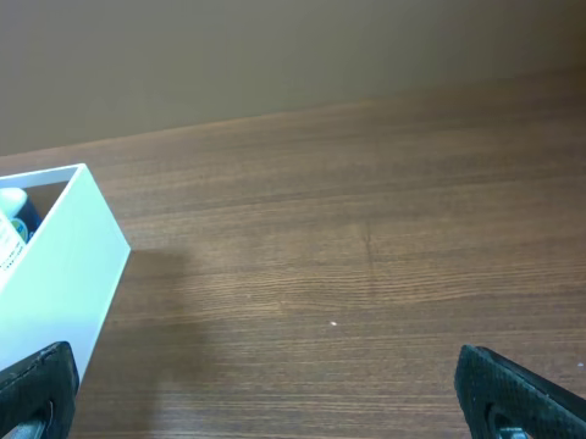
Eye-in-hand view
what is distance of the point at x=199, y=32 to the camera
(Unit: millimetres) 534
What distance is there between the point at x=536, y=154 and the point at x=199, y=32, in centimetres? 44.3
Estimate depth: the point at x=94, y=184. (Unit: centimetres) 34.2
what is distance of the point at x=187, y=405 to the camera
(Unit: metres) 0.260
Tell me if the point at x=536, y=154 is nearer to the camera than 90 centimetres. yes
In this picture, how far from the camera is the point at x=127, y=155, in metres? 0.570
